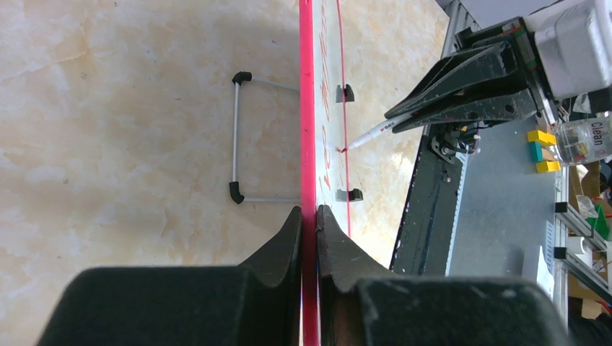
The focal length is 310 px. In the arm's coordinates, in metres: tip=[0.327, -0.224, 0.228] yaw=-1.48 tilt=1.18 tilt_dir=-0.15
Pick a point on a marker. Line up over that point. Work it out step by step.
Marker: at (387, 124)
Going straight down, the gripper lands at: (208, 234)
Error right in the picture ≈ 0.133 m
Error up in the picture ≈ 0.104 m
Picture right, in the arm's axes = (cos(yaw), sin(yaw)) = (cos(-1.48), sin(-1.48)) = (0.091, -0.996)
Picture up, in the arm's axes = (-sin(yaw), cos(yaw)) = (0.996, 0.091)
Move = error right * picture right + error up * picture up = 0.133 * (0.091, -0.996) + 0.104 * (0.996, 0.091) = (0.116, -0.123) m
Target = tip + move = (0.327, -0.224) + (0.116, -0.123) = (0.443, -0.347) m
Length of the move = sqrt(0.116^2 + (-0.123)^2) = 0.169 m
Lined up before the move (within 0.02 m)? 0.169 >= 0.02, so no
